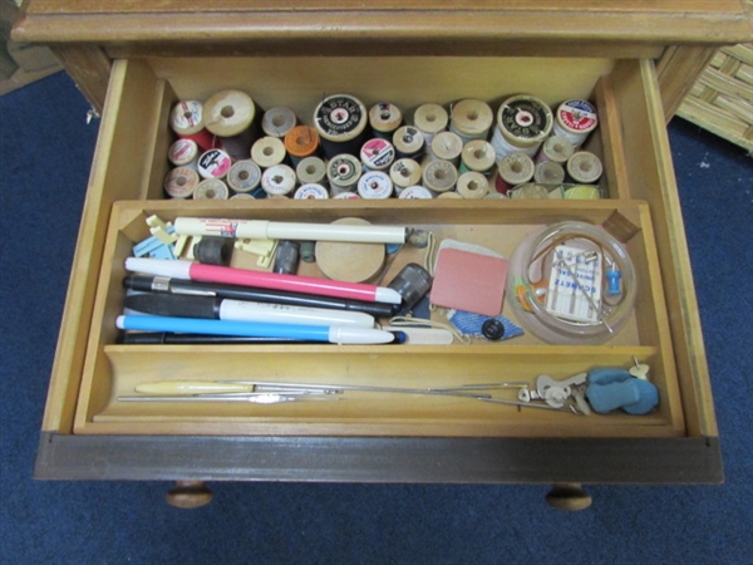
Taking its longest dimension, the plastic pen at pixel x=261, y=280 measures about 0.143m.
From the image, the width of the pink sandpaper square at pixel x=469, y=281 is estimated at 0.037m.
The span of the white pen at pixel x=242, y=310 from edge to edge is 0.010m.
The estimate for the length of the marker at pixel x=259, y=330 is 0.141m.
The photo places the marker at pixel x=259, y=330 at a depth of 0.354m.
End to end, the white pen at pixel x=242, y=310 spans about 0.128m.
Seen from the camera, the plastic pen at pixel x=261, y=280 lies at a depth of 0.361m.
